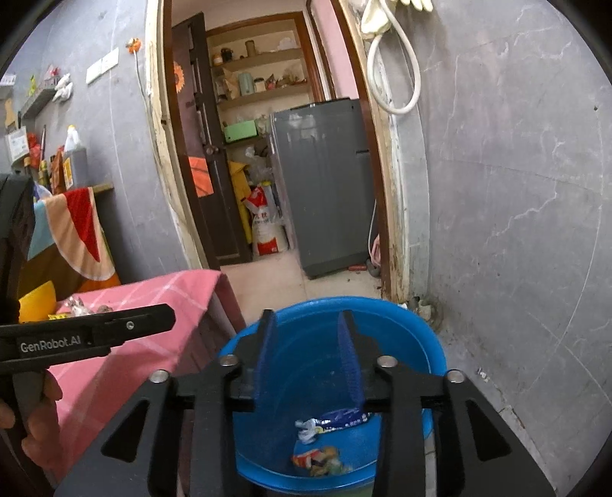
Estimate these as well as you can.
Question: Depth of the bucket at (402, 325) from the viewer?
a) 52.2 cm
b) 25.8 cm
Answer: b

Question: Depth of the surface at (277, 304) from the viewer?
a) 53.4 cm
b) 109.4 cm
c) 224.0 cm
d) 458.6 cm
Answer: b

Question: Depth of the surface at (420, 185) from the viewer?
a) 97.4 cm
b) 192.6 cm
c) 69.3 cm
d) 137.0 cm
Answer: c

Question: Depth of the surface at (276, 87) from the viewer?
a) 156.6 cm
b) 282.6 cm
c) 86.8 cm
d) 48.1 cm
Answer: a

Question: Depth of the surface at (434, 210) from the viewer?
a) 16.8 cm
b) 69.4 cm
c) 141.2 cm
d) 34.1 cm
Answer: b

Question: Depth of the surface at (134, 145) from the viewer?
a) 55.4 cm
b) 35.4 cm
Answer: a

